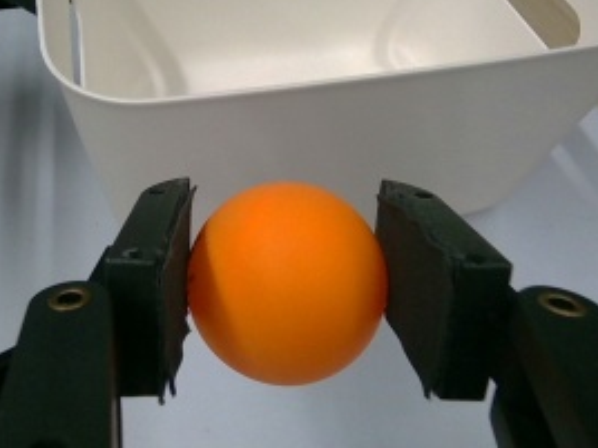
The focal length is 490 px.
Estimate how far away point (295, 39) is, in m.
0.37
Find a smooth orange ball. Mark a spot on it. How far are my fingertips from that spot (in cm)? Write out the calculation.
Where the fingertips would meet: at (274, 208), depth: about 11.2 cm
Smooth orange ball: at (284, 281), depth: about 8.2 cm
Forward = object depth - fingertip depth = 8.2 - 11.2 = -3.0 cm
Right of the fingertips: about -0.1 cm
Down from the fingertips: about 1.1 cm
Distance = sqrt(forward^2 + right^2 + down^2) = sqrt((-3.0)^2 + (-0.1)^2 + 1.1^2) = 3.2 cm
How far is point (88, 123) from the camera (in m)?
0.17
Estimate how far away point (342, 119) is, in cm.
18.6
